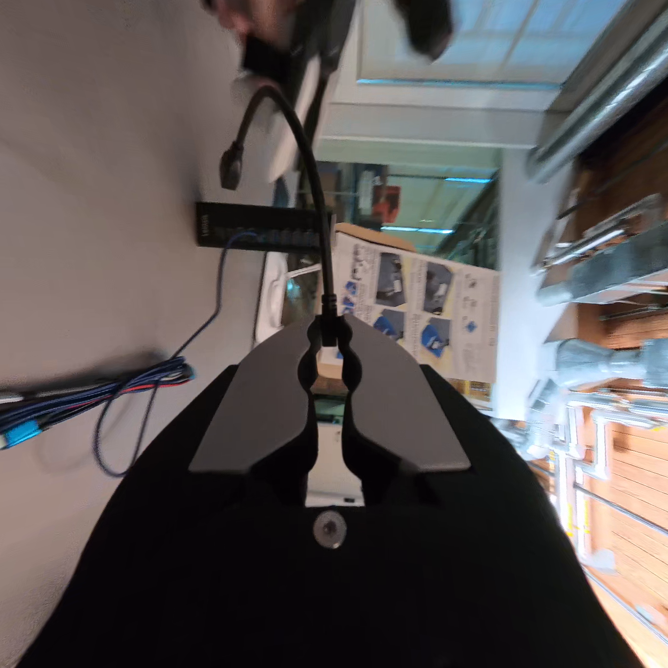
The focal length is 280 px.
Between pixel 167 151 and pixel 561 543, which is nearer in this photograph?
pixel 561 543

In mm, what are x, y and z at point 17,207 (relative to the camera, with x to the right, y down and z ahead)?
(-182, -73, 161)

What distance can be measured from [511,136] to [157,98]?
3.898m

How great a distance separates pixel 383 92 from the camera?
2958 millimetres

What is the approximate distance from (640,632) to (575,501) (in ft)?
2.670

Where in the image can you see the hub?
[253,229]

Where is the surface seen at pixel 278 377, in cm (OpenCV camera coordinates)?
(-1.8, 1.4, 9.0)

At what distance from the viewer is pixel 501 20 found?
2.355 m

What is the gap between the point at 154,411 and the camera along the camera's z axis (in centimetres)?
29.6

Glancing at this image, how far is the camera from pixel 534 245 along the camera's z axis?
2950 mm

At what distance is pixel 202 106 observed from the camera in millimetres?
324

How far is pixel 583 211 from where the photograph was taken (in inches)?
116.77

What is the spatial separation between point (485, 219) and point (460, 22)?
221.3cm

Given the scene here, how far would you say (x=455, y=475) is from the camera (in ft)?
0.206

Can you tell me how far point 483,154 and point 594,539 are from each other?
4.056 m

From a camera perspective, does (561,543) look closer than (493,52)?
Yes

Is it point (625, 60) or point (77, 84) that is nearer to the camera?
point (77, 84)

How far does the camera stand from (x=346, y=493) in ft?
13.207
